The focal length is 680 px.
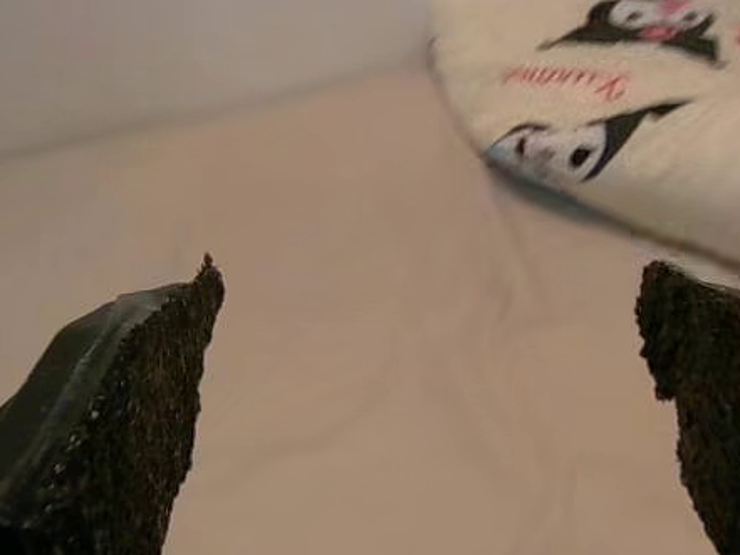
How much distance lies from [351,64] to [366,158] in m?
0.243

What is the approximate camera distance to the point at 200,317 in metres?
0.102

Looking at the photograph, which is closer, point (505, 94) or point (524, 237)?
point (524, 237)

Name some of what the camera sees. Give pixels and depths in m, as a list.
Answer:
- cream blanket [697, 99]: 0.560 m

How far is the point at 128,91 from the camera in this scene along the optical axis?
3.059 feet

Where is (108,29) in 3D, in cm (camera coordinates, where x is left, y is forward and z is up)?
(34.7, 87.9, 32.8)

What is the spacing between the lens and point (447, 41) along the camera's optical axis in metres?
0.882

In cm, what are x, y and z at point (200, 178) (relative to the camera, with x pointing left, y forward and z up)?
(20.5, 81.3, 11.9)

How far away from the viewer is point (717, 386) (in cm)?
8.6

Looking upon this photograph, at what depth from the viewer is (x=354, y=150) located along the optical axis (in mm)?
802

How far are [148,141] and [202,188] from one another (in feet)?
0.530

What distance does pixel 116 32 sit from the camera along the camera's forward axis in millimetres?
883

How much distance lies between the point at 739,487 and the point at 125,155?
897 mm

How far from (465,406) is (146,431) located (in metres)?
0.438

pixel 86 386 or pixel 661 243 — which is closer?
pixel 86 386

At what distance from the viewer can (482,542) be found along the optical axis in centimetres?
42.3

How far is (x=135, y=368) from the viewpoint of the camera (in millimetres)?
75

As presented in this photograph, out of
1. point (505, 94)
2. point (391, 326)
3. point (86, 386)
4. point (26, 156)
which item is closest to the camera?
point (86, 386)
